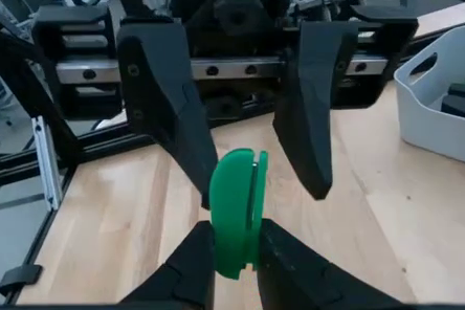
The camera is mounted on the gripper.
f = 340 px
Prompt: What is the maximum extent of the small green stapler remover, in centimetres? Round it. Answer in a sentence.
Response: I'd say 4 cm.

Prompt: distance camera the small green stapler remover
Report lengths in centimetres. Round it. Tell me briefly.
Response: Looks like 10 cm.

